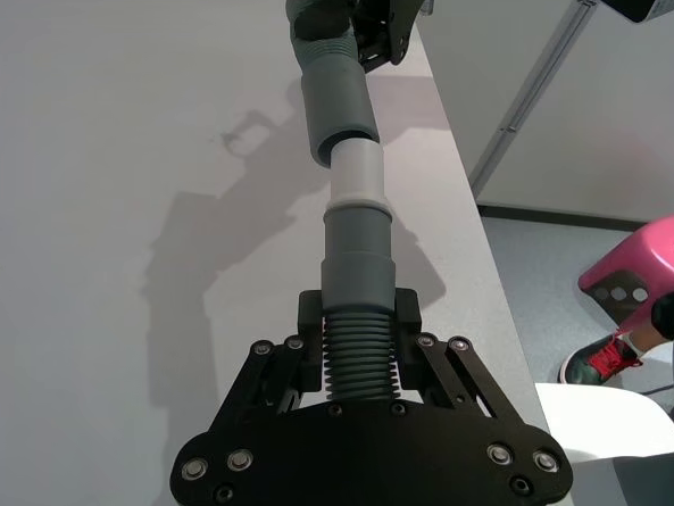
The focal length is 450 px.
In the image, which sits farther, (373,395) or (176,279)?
(176,279)

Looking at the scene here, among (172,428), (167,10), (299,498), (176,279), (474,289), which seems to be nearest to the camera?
(299,498)

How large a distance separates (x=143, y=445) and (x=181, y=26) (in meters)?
0.392

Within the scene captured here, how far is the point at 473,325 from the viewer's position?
0.297 m

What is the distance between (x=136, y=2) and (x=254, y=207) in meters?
0.290

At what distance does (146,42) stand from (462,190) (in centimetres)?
31.3

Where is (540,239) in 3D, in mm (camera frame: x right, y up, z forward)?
(741, 50, 1616)

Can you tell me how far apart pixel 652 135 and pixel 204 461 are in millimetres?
1637

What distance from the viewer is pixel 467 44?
106.5 cm

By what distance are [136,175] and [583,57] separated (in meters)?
1.190

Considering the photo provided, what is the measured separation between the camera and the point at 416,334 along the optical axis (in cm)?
16.6

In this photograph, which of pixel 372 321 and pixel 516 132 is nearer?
pixel 372 321

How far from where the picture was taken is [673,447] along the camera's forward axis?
793mm

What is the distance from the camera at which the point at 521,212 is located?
1636 millimetres

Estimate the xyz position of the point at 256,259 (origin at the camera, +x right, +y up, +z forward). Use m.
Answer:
(-0.051, -0.004, 0.286)

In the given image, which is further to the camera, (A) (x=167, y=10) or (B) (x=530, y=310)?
(B) (x=530, y=310)

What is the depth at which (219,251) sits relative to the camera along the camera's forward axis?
28.1 centimetres

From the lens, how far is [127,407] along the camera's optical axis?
8.06 inches

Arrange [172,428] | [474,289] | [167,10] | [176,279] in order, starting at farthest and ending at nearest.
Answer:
[167,10], [474,289], [176,279], [172,428]

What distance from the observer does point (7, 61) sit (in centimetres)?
33.4

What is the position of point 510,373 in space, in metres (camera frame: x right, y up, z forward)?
(0.110, -0.076, 0.281)

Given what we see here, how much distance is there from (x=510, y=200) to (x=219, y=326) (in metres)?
1.492

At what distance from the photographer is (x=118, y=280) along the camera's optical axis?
0.245 m
